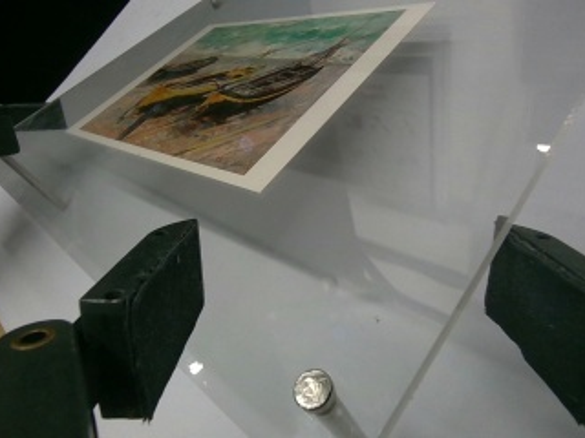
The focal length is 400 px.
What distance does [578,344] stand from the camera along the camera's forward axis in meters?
0.07

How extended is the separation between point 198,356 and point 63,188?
0.777ft

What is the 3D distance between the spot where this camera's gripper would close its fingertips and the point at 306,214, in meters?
0.08

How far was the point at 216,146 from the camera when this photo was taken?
0.16 meters

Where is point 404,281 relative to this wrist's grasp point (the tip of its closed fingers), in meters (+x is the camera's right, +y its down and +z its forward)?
(0.028, 0.015, 0.034)

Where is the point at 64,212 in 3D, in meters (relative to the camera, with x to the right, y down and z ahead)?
(-0.177, -0.005, 0.316)

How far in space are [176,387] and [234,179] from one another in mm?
100

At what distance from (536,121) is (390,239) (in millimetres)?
73

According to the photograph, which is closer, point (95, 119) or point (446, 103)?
point (446, 103)

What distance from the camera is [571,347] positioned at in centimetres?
6.9

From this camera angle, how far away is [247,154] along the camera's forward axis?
0.485 ft

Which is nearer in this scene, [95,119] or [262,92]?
[262,92]

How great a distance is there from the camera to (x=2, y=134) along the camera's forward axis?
0.786 ft

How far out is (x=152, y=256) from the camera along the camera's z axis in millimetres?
81

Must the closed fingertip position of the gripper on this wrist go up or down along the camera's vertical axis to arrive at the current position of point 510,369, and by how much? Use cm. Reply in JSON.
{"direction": "down", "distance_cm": 3.7}

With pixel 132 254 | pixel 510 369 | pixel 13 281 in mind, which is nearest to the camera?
pixel 132 254

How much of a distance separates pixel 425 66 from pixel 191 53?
0.489ft

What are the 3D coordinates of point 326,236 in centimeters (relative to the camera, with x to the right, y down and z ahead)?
(1.5, 0.8, 17.5)

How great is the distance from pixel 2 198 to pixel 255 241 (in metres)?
0.34

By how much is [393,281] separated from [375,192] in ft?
0.14

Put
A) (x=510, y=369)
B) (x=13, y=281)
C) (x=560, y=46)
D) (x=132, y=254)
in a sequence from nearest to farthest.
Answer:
(x=132, y=254) → (x=510, y=369) → (x=560, y=46) → (x=13, y=281)

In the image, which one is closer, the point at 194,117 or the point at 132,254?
the point at 132,254

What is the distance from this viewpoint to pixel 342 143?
19.8cm

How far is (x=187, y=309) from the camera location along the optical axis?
8.9 centimetres

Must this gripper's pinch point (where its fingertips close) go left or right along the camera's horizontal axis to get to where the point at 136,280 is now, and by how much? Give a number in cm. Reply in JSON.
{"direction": "left", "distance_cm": 4.2}

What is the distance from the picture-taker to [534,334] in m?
0.08

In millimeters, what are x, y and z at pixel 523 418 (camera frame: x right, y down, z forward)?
(65, 57, 108)
